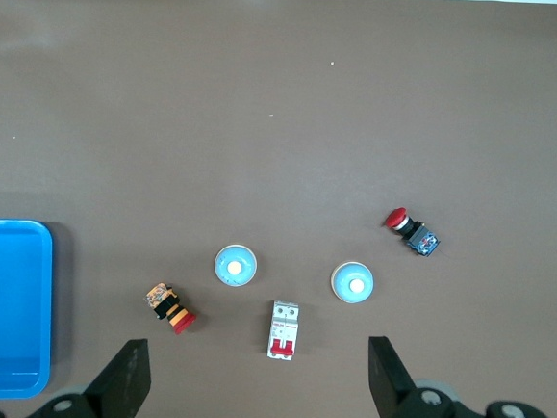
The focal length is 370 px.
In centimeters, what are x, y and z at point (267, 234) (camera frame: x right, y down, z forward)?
(-1.6, 4.0, 58.5)

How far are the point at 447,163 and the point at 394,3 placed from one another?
0.270 m

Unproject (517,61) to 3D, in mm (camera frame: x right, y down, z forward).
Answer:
(384, -238, 589)

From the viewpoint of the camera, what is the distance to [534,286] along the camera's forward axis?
0.583m

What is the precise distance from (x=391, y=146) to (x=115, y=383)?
0.543 m

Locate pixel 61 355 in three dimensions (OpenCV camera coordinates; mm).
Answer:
(-339, 229, 579)

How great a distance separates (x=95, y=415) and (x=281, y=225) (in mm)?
480

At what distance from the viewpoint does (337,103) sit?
23.13 inches

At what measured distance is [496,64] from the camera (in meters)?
0.589

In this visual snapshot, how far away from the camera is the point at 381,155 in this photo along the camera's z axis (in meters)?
0.587

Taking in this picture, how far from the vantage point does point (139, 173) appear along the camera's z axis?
585mm

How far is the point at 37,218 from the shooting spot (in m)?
0.582

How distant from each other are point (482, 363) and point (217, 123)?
1.852 ft

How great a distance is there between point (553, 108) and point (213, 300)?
62.4 cm

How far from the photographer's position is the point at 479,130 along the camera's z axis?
587 millimetres

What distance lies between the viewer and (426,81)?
588mm

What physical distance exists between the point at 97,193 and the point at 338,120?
1.294 feet

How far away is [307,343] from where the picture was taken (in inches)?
22.92
